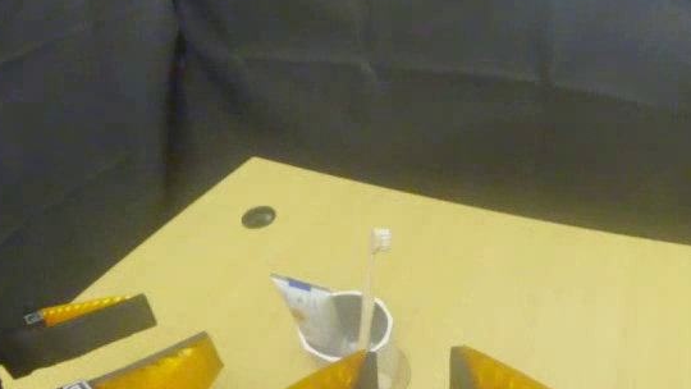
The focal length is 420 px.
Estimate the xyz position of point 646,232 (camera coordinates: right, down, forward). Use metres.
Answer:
(0.490, 0.083, 0.544)

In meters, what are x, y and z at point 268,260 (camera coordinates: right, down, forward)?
(-0.108, 0.103, 0.555)

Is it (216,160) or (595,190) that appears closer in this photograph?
(595,190)

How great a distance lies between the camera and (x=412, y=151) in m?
0.752

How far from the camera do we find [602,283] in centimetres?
42.1

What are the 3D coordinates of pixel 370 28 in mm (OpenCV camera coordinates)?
(35, -324, 659)

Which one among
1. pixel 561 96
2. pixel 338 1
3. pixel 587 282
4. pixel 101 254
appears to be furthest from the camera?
pixel 101 254

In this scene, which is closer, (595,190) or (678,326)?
(678,326)

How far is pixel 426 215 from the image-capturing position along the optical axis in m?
0.587

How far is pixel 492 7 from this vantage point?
516mm

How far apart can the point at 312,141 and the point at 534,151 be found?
1.553 feet

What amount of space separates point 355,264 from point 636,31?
52.0 cm

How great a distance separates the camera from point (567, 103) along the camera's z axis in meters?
0.524

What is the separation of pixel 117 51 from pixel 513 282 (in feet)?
3.253

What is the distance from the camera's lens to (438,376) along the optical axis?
0.375 meters

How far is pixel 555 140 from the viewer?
0.567m

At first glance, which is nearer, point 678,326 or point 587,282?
point 678,326

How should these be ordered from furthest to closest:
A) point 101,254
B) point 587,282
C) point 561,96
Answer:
point 101,254 → point 561,96 → point 587,282

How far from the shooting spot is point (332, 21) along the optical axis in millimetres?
694

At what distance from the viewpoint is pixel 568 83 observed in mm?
507

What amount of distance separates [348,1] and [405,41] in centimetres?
13.7

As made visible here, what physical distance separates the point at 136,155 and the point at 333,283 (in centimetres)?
72.2

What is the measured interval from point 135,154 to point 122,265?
47.9cm
